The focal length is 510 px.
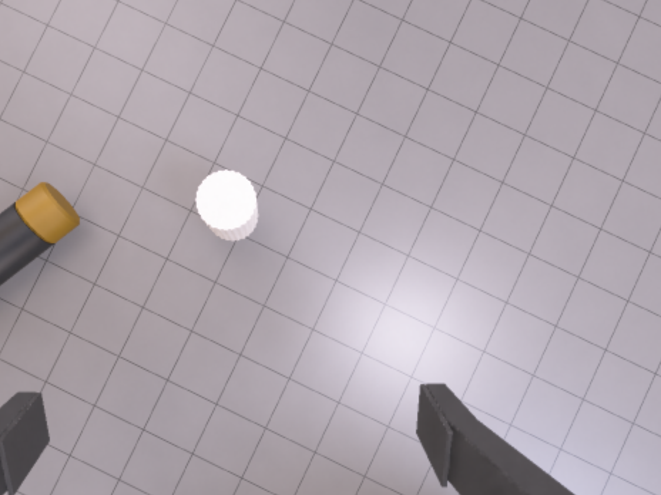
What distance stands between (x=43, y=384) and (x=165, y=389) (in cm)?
4.2

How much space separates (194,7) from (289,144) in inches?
2.36

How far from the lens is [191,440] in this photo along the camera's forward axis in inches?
6.54

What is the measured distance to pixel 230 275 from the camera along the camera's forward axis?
0.570 ft

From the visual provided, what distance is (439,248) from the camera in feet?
0.603

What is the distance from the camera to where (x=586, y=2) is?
0.200 meters

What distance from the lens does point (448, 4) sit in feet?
0.636

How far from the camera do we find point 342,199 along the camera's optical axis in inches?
7.15

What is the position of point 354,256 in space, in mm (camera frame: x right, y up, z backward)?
(7, -4, -180)

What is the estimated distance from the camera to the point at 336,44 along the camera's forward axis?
7.37 inches

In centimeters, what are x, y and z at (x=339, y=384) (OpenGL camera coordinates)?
(0.2, -4.8, -17.4)

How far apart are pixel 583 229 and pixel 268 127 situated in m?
0.116

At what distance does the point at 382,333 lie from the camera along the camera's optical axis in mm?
178
